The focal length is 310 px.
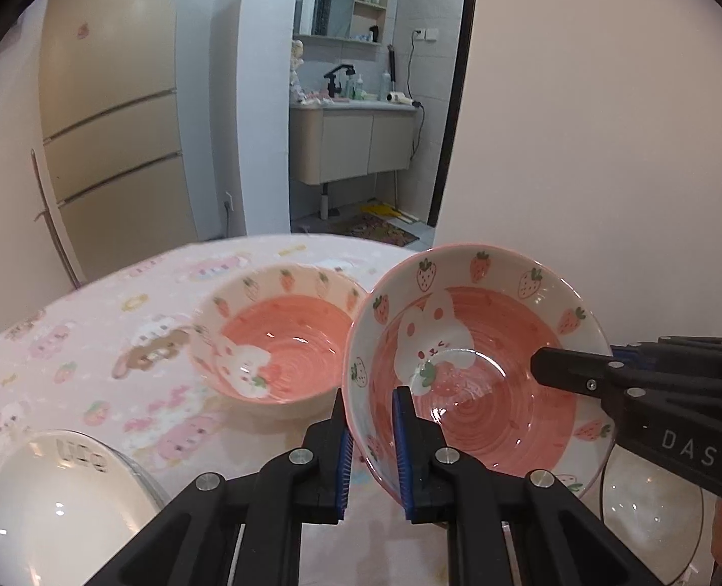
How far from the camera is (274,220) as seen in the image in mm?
1457

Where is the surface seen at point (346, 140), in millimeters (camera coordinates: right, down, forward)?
(-77, -781, 1444)

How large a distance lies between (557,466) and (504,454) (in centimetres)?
3.2

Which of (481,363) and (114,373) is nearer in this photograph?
(481,363)

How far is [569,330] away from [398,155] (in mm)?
1838

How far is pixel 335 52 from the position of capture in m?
1.479

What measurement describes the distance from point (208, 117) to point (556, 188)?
1.646 meters

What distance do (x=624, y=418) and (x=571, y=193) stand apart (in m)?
0.373

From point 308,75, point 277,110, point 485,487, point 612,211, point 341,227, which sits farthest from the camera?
point 341,227

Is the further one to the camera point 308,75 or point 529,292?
point 308,75

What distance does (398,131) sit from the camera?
5.341 feet

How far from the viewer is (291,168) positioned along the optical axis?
1491 mm

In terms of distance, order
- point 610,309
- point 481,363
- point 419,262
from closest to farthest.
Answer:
1. point 419,262
2. point 481,363
3. point 610,309

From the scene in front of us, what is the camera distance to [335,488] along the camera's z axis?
2.65 inches

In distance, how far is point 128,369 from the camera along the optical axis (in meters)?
0.213

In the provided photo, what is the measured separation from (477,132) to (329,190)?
176.0 cm

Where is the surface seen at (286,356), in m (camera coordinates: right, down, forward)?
(-0.057, 0.048, 0.231)

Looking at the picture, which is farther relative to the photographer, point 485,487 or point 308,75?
point 308,75

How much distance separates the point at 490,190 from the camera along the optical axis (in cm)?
42.7

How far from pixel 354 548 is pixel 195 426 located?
0.136 meters

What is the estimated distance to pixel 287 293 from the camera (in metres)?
0.239

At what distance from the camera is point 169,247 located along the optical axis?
1.068 m

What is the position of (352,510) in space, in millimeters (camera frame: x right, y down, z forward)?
(-6, 127, 149)
